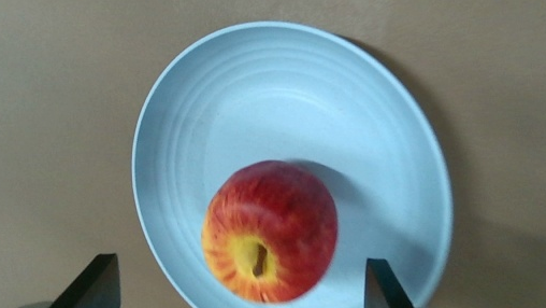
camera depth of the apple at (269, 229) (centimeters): 19.7
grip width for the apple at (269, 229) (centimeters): 6.7
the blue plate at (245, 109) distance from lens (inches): 10.3
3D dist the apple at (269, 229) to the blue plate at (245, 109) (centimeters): 8.8
